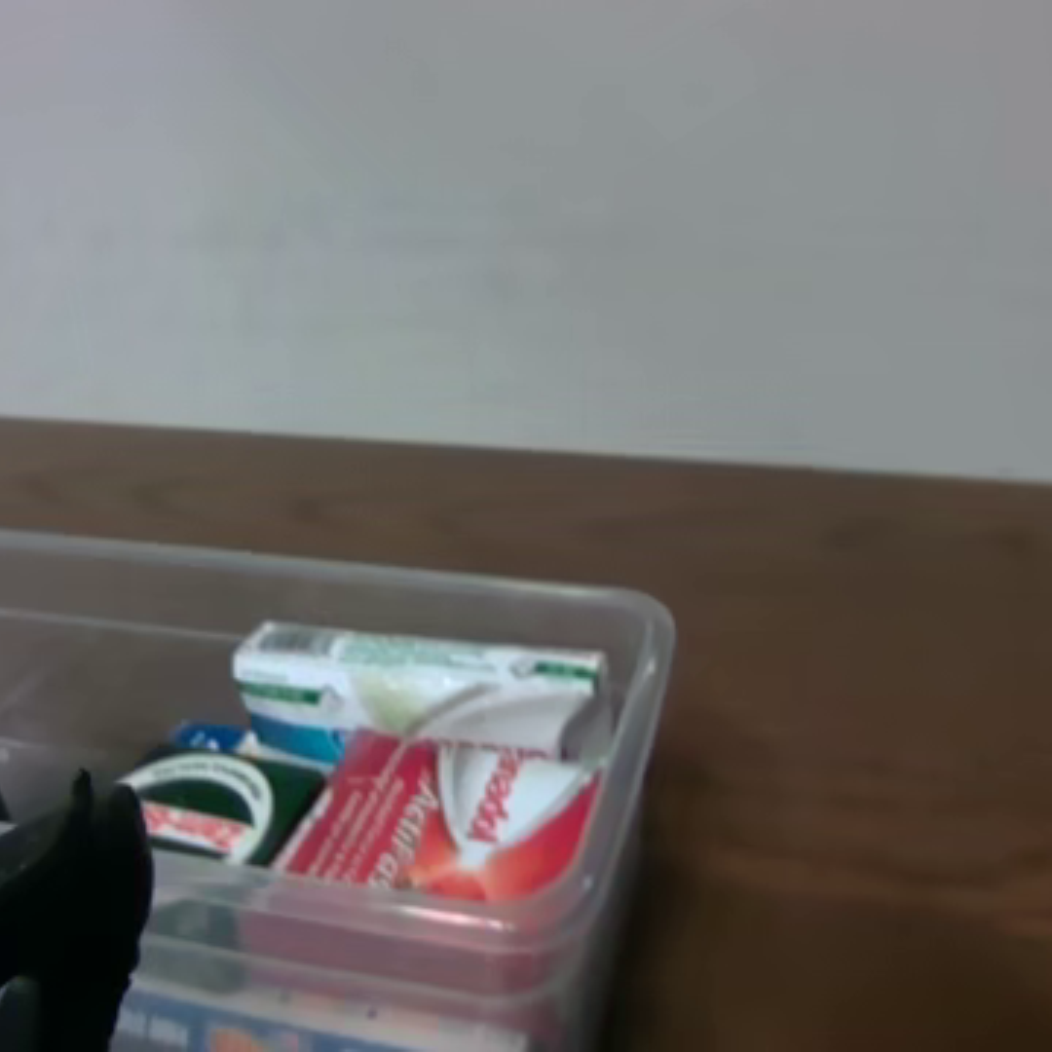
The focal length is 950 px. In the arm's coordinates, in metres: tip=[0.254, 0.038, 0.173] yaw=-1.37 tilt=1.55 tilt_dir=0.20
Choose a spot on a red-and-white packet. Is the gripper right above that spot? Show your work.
Red-and-white packet: at (445, 819)
Spot straight below the gripper: below the image
Offset right in the image ≈ -0.054 m
Offset up in the image ≈ 0.124 m
Image right, in the arm's axes = (cos(yaw), sin(yaw)) = (cos(-1.37), sin(-1.37)) = (0.199, -0.980)
Image up, in the arm's axes = (-sin(yaw), cos(yaw)) = (0.980, 0.199)
Move = offset right × image right + offset up × image up = -0.054 × (0.199, -0.980) + 0.124 × (0.980, 0.199) = (0.111, 0.078) m
Target = tip + move = (0.254, 0.038) + (0.111, 0.078) = (0.365, 0.116) m
Distance to move = √(0.111² + 0.078²) = 0.136 m
Lined up (within 0.02 m)? 0.136 ≥ 0.02, so no
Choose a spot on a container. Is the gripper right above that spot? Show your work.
Container: at (83, 632)
Spot straight below the gripper: below the image
Offset right in the image ≈ -0.207 m
Offset up in the image ≈ 0.227 m
Image right, in the arm's axes = (cos(yaw), sin(yaw)) = (cos(-1.37), sin(-1.37)) = (0.199, -0.980)
Image up, in the arm's axes = (-sin(yaw), cos(yaw)) = (0.980, 0.199)
Move = offset right × image right + offset up × image up = -0.207 × (0.199, -0.980) + 0.227 × (0.980, 0.199) = (0.181, 0.248) m
Target = tip + move = (0.254, 0.038) + (0.181, 0.248) = (0.435, 0.286) m
Distance to move = √(0.181² + 0.248²) = 0.307 m
Lined up (within 0.02 m)? 0.307 ≥ 0.02, so no
